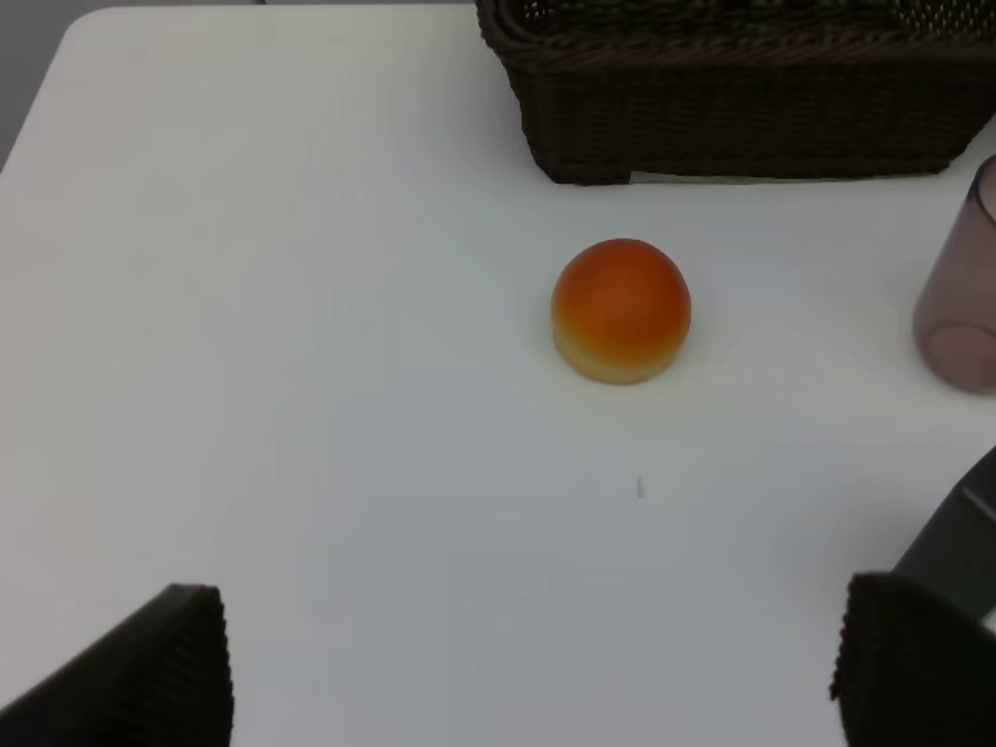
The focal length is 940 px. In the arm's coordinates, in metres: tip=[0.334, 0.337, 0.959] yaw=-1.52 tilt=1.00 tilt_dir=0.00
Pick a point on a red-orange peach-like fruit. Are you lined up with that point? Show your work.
Red-orange peach-like fruit: pixel (621, 308)
Where the gripper would land if it went straight down: below the image
Error right in the image ≈ 0.066 m
Error up in the image ≈ 0.220 m
Image right, in the arm's axes = (cos(yaw), sin(yaw)) = (cos(-1.52), sin(-1.52)) = (0.051, -0.999)
Image up, in the arm's axes = (-sin(yaw), cos(yaw)) = (0.999, 0.051)
Move = error right · image right + error up · image up = 0.066 · (0.051, -0.999) + 0.220 · (0.999, 0.051) = (0.223, -0.055) m
New position = tip + move = (0.334, 0.337) + (0.223, -0.055) = (0.557, 0.282) m
Length of the move = √(0.223² + (-0.055)²) = 0.230 m
Lined up (within 0.02 m)? 0.230 ≥ 0.02, so no
